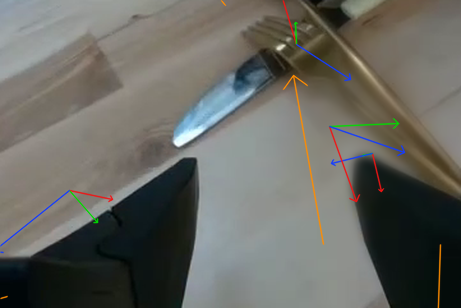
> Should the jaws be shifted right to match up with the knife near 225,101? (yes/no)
No.
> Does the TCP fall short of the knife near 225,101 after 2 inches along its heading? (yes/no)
Yes.
